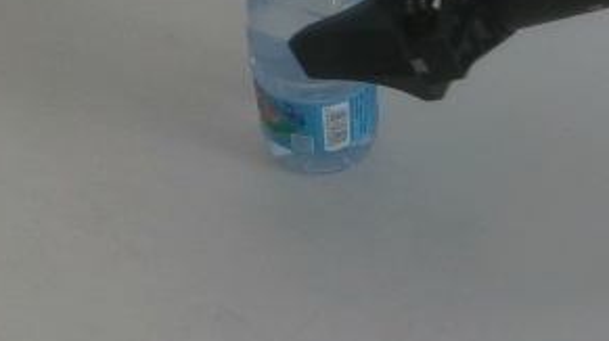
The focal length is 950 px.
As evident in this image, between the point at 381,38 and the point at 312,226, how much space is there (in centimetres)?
14.2

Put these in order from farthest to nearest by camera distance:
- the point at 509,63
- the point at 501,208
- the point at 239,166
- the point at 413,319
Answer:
the point at 509,63 → the point at 239,166 → the point at 501,208 → the point at 413,319

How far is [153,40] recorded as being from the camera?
0.604 m

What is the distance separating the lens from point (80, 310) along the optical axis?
1.570 feet

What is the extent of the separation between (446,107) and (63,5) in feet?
0.838

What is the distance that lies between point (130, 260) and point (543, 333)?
209 millimetres

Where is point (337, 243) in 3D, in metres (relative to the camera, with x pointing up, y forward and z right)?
(-0.038, 0.492, 0.017)

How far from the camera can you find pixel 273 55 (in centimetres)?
46.2

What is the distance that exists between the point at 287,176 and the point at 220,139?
0.158 ft

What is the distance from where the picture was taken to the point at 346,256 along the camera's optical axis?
0.487 m

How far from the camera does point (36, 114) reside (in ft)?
1.864

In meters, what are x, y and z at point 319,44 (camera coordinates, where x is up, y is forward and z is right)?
(0.055, 0.417, 0.006)

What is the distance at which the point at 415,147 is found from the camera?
531 mm

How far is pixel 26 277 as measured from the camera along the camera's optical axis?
0.494 metres

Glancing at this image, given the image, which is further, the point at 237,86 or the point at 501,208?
the point at 237,86

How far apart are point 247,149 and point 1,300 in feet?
0.479

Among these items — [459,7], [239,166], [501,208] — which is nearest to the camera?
[459,7]

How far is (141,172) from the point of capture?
534 mm

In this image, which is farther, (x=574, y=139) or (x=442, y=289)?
(x=574, y=139)

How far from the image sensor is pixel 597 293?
458 millimetres

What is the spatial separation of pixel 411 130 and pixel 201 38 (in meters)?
0.150

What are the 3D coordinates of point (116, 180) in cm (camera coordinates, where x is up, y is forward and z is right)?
(-0.6, 53.1, -10.0)
